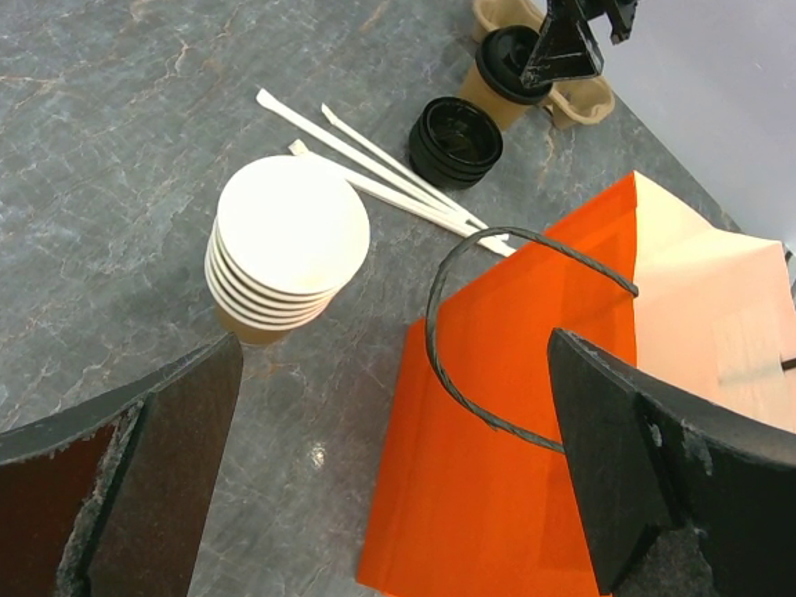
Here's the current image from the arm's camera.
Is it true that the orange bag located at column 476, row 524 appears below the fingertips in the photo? Yes.
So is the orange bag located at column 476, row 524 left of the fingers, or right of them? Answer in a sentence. The lateral correction needed for the orange bag located at column 476, row 524 is to the right.
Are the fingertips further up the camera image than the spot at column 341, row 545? Yes.
